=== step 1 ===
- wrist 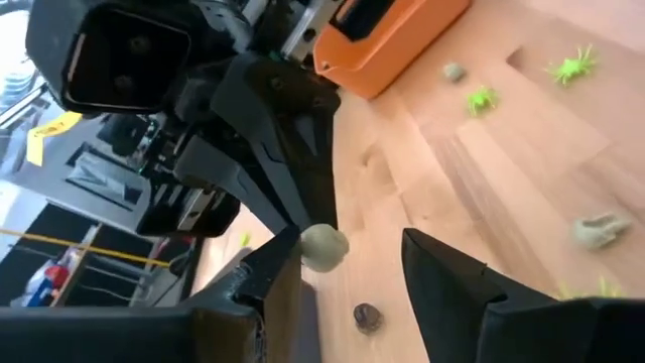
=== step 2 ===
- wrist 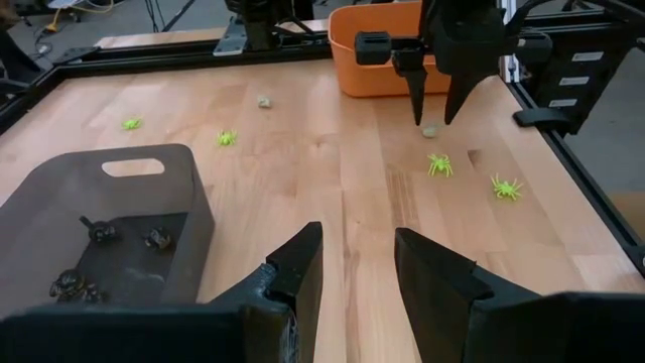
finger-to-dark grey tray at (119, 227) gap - 30 centimetres
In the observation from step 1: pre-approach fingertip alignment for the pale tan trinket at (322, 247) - 1 centimetre to the left and 1 centimetre down
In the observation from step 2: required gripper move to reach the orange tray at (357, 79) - 3 centimetres to the right, 4 centimetres up and 36 centimetres forward
